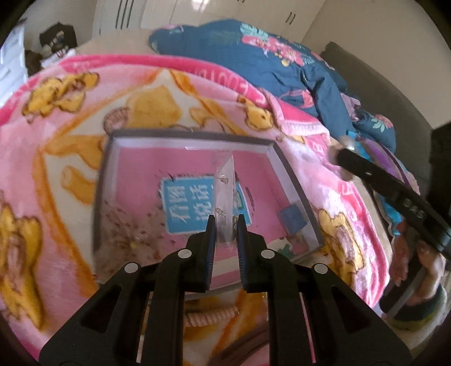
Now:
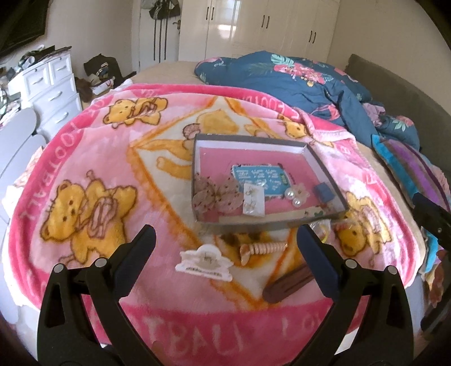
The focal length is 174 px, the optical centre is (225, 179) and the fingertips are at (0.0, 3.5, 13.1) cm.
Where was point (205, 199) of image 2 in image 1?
[112, 258]
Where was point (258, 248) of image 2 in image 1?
[195, 321]
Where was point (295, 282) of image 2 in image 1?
[247, 351]
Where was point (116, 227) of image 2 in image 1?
[26, 282]
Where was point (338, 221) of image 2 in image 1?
[311, 262]
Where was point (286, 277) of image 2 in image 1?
[237, 347]
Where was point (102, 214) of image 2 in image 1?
[13, 261]
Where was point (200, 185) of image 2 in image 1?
[108, 227]
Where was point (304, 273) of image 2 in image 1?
[259, 339]
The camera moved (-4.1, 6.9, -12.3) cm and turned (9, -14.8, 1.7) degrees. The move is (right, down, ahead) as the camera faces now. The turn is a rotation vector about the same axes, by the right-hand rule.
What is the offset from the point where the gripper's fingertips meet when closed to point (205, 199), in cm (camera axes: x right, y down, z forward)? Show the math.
Match in image 1: (112, 258)
Lens distortion: too large to triangulate
Depth by eye ≈ 26.1 cm
Right of the camera = (x − centre x) × depth / focal length = (205 − 225) × 26.1 / 174 = -3.0 cm
Down from the camera = (y − centre y) × depth / focal length = (199 − 179) × 26.1 / 174 = 3.0 cm
Offset = (right, down, depth) − fingertips = (-3.0, 3.0, 26.1) − (0.0, 3.5, 13.1) = (-3.0, -0.5, 13.0) cm
Between the fingers? no
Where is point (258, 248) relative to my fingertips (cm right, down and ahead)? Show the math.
Match in image 1: (195, 321)
Lens distortion: too large to triangulate
Depth by eye ≈ 23.4 cm
Right of the camera ≈ 4.8 cm
Down from the camera ≈ 10.0 cm
Offset = (right, down, depth) − fingertips = (4.8, 10.0, 23.4) − (0.0, 3.5, 13.1) = (4.8, 6.5, 10.3) cm
Between the fingers? no
